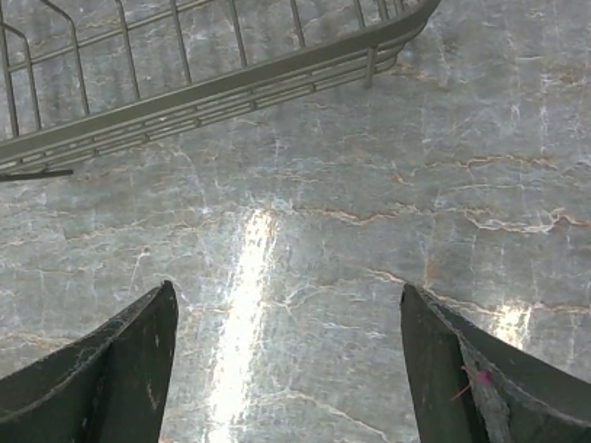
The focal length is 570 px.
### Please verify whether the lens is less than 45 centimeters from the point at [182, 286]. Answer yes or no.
yes

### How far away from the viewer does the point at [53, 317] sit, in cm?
32.1 centimeters

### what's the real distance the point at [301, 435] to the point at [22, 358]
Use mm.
168 millimeters

